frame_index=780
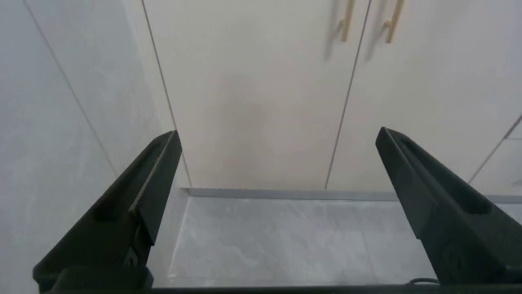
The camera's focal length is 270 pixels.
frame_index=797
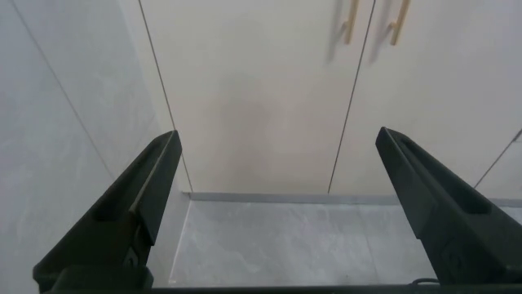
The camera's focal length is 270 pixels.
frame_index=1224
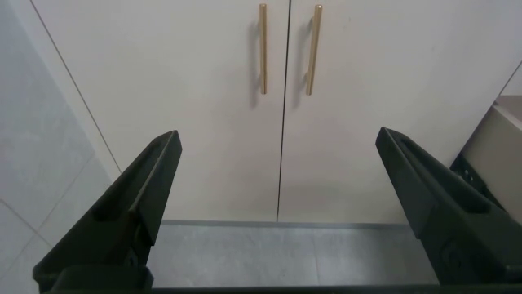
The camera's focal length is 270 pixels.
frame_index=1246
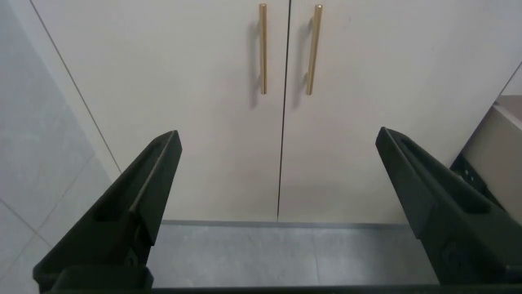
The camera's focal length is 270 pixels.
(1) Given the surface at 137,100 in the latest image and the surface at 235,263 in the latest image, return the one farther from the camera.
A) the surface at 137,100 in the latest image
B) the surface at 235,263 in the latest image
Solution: B
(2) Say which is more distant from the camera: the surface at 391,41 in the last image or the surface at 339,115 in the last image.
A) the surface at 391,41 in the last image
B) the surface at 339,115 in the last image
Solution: B
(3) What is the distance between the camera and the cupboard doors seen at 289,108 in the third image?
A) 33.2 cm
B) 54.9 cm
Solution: B
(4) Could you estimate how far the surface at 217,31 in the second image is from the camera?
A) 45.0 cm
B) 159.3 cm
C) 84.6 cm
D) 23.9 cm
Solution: A
